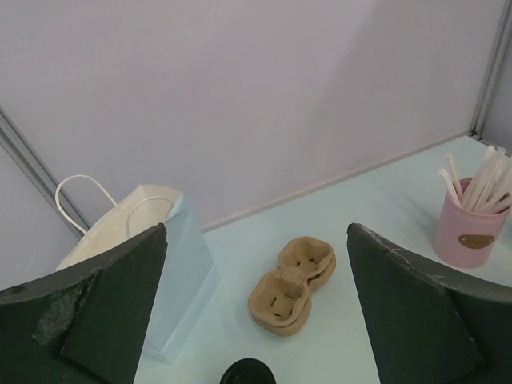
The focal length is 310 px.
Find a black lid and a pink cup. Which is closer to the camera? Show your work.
Black lid: at (248, 371), depth ~ 48.5 cm
Pink cup: at (466, 235), depth ~ 58.2 cm
Depths: 48.5 < 58.2
Answer: black lid
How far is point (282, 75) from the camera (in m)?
0.70
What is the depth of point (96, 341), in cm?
8.6
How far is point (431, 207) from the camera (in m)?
0.78
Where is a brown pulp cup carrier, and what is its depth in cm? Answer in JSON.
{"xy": [280, 300], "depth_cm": 61.9}
